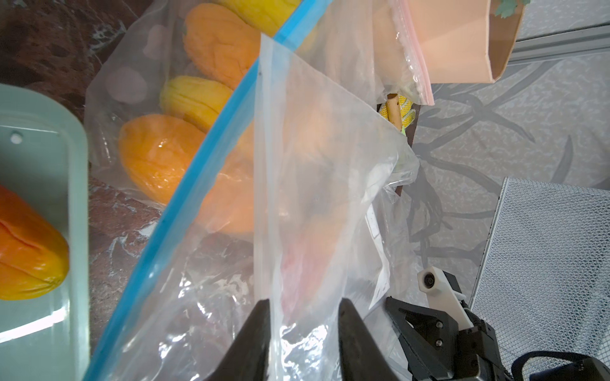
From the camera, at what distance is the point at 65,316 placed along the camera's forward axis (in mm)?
164

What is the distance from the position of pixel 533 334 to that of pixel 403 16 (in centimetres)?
63.1

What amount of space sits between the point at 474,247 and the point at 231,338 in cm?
59.0

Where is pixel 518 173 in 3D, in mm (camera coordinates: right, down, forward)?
(488, -34, 486)

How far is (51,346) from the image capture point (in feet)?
0.535

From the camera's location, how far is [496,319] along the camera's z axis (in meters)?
0.486

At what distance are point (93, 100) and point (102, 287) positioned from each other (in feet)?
0.463

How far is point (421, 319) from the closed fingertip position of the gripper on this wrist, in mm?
232

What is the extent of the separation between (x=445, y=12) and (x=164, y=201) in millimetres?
254

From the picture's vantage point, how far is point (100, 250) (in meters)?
0.175

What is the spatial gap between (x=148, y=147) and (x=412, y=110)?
54.2 centimetres

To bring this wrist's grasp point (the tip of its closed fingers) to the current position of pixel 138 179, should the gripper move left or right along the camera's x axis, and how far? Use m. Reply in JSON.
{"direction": "left", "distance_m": 0.107}

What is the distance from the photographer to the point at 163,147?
0.134 metres

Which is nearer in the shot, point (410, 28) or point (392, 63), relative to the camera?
point (410, 28)

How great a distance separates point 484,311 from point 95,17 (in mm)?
770

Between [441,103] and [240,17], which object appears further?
[441,103]

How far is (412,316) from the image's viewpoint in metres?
0.254

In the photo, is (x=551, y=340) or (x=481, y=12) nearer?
(x=481, y=12)

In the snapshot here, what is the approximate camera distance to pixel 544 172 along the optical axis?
45.7cm

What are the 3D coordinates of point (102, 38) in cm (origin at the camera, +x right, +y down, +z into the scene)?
(-14.4, -10.1, 15.3)

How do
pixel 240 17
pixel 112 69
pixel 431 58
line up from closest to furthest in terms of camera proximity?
1. pixel 112 69
2. pixel 240 17
3. pixel 431 58

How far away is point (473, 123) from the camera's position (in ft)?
1.782

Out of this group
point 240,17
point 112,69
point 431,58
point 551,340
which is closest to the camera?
point 112,69

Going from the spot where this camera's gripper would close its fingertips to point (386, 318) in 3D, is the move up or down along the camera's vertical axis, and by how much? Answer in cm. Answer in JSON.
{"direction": "down", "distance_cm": 8.9}

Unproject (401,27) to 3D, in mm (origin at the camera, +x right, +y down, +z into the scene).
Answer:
(87, -136, 192)

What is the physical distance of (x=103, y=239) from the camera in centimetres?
17.4

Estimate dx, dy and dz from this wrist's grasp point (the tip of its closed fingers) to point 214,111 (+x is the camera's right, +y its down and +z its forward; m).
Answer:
(-0.072, -0.110, 0.078)
